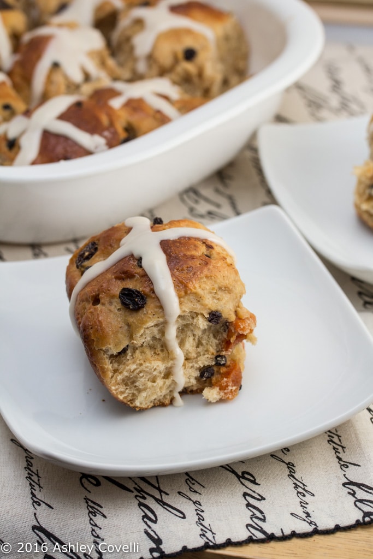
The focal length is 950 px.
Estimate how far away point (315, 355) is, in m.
0.351
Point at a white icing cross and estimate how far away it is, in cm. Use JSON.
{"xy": [157, 275], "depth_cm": 32.6}
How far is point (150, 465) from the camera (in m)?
0.309
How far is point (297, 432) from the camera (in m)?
0.319
